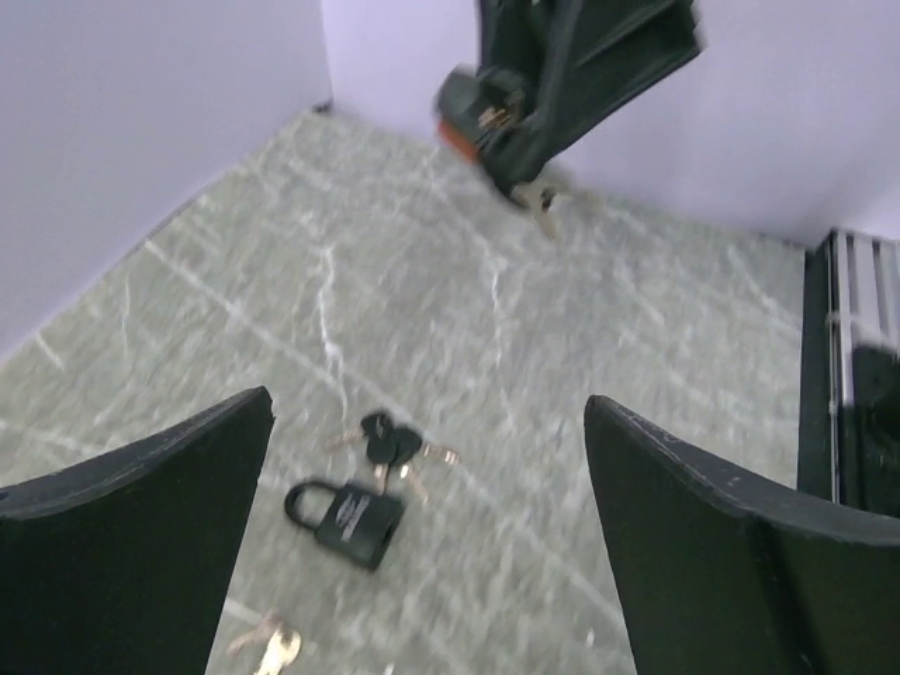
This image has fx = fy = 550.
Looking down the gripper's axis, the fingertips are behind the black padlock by 7 cm.
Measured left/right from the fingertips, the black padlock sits 6 cm to the left.
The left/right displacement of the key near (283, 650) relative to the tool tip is 11 cm to the left.
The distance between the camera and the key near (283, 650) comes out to 37 cm.
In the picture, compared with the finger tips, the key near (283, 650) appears lower.
